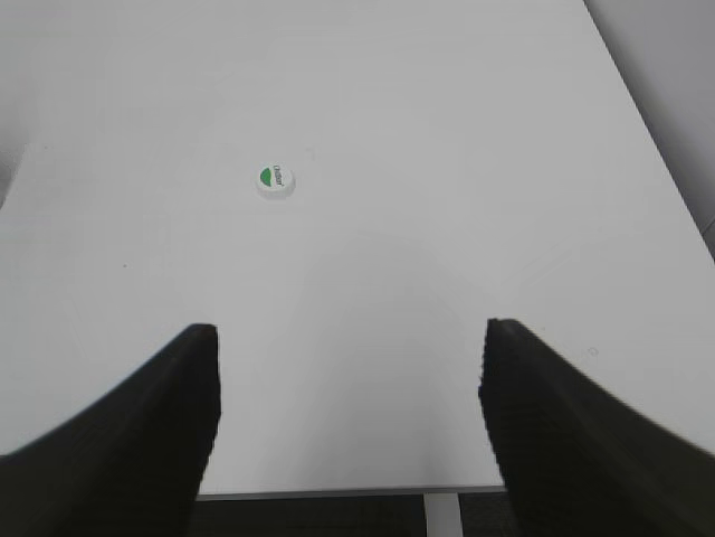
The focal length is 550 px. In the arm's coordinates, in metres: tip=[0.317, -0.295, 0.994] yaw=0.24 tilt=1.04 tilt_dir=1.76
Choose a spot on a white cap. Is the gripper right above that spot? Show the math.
White cap: pixel (274, 179)
Where the gripper would land: (312, 529)
Gap right in the image ~ -0.038 m
Gap up in the image ~ 0.255 m
Image right, in the arm's axes = (cos(yaw), sin(yaw)) = (cos(0.24), sin(0.24)) = (0.971, 0.238)
Image up, in the arm's axes = (-sin(yaw), cos(yaw)) = (-0.238, 0.971)
Move = gap right * image right + gap up * image up = -0.038 * (0.971, 0.238) + 0.255 * (-0.238, 0.971) = (-0.098, 0.239) m
Goal = tip + move = (0.317, -0.295) + (-0.098, 0.239) = (0.219, -0.056) m
Distance to move = sqrt((-0.098)**2 + 0.239**2) = 0.258 m
Lined up (within 0.02 m)? 0.258 >= 0.02, so no
